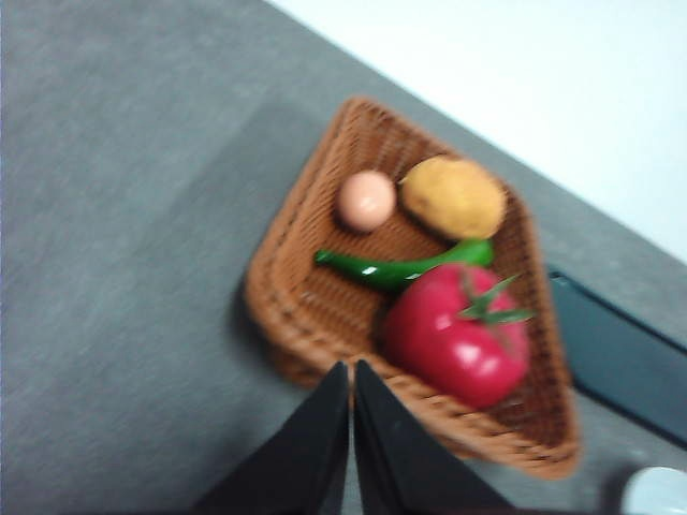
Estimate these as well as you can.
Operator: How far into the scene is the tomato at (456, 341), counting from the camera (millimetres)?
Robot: The tomato at (456, 341) sits about 248 millimetres away.
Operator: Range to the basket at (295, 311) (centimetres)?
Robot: Somewhere near 22.3 centimetres.
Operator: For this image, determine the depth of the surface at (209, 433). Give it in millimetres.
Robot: Looks like 226 millimetres.
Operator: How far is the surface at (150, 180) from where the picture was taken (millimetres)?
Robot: The surface at (150, 180) sits about 316 millimetres away.
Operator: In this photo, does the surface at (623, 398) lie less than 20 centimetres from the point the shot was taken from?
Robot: no
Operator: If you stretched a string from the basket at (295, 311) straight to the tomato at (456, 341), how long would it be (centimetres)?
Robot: Approximately 8.5 centimetres.
